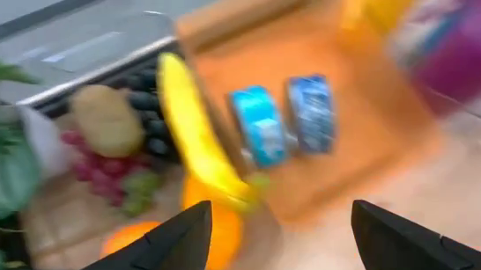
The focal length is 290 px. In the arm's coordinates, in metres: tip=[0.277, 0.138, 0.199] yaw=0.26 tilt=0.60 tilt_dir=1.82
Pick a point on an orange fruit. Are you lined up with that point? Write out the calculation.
Orange fruit: pixel (223, 253)
Spot straight below the gripper: (266, 225)
Offset right in the image ≈ -0.041 m
Offset up in the image ≈ -0.026 m
Image right, in the arm's axes = (cos(yaw), sin(yaw)) = (cos(0.26), sin(0.26)) = (0.966, 0.257)
Image up, in the arm's axes = (-sin(yaw), cos(yaw)) = (-0.257, 0.966)
Move = offset right × image right + offset up × image up = -0.041 × (0.966, 0.257) + (-0.026) × (-0.257, 0.966) = (-0.033, -0.036) m
Target = tip + move = (0.277, 0.138) + (-0.033, -0.036) = (0.244, 0.102) m
Length of the move = √((-0.033)² + (-0.036)²) = 0.049 m
Lined up (within 0.02 m)? 0.049 ≥ 0.02, so no
